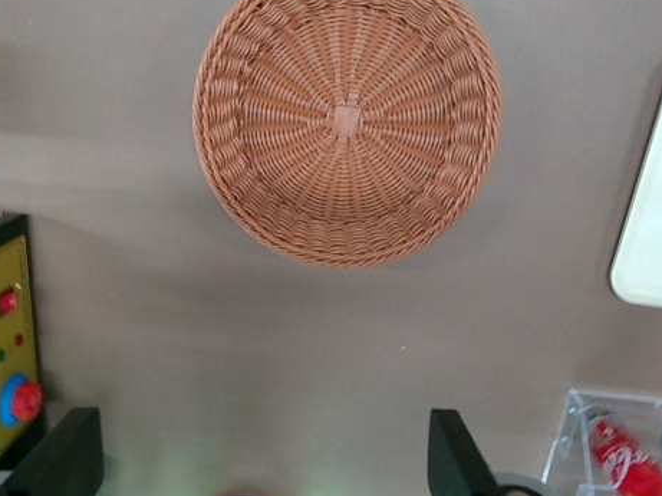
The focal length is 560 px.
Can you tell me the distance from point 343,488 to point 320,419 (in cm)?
10.7

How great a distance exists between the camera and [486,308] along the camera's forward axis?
0.644 m

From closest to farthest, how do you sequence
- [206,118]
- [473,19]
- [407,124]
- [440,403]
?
[473,19] → [206,118] → [407,124] → [440,403]

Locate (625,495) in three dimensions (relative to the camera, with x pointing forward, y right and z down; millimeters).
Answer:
(570, 295, 248)

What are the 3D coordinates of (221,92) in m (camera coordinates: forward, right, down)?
(0.545, -0.108, -0.154)

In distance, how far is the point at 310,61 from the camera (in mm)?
555

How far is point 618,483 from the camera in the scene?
0.578 metres

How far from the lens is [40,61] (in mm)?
573

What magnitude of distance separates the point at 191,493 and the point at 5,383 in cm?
28.4

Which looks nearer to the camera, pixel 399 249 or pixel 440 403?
pixel 399 249

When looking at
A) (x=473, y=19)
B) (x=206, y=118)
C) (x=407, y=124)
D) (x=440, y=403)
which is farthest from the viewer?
(x=440, y=403)

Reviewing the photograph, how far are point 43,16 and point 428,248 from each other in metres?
0.475

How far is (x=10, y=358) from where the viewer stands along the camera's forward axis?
0.607m

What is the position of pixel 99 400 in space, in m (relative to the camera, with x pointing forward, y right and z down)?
(0.697, -0.294, 0.193)

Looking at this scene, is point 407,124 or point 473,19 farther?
point 407,124

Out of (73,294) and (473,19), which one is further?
(73,294)

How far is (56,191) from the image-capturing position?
616 mm

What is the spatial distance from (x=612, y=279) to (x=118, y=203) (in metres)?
0.556

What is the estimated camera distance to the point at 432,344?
660 millimetres

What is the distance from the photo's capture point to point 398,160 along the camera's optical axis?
0.579m

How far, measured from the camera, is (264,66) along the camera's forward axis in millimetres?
557

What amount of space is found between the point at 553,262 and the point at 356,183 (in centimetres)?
23.8

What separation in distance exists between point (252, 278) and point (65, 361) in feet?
0.871
